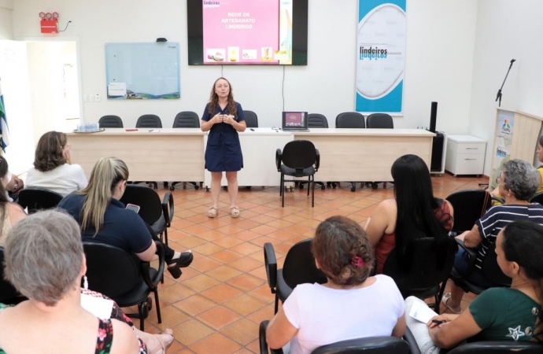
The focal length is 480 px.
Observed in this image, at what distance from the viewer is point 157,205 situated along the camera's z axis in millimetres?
3609

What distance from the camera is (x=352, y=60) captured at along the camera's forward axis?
8039 mm

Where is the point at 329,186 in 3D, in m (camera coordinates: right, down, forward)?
(0.83, 0.13, 6.87)

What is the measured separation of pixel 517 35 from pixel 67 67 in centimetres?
1063

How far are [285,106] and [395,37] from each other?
216 centimetres

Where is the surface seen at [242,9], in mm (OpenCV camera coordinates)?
(-464, -2700, 7734)

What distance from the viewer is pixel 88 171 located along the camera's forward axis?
254 inches

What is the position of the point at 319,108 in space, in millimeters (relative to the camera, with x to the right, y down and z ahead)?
(824, -1159, 8156)

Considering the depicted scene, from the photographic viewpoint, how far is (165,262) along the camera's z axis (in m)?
3.30

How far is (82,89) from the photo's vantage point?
8078mm

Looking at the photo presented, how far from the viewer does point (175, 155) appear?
645 cm

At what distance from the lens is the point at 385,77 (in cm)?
808

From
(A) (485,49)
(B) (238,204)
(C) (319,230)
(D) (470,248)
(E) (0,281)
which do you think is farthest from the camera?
(A) (485,49)

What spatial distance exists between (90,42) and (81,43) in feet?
0.50

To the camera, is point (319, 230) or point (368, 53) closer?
point (319, 230)

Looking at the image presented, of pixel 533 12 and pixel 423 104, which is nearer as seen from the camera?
pixel 533 12

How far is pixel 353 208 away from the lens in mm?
5758

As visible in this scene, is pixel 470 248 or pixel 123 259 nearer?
pixel 123 259

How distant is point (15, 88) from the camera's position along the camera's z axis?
7.85 m

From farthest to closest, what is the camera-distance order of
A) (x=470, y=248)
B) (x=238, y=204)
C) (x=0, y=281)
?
1. (x=238, y=204)
2. (x=470, y=248)
3. (x=0, y=281)

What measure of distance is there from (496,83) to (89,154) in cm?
600

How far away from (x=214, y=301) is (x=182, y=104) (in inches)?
208

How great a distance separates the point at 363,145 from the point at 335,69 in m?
2.05
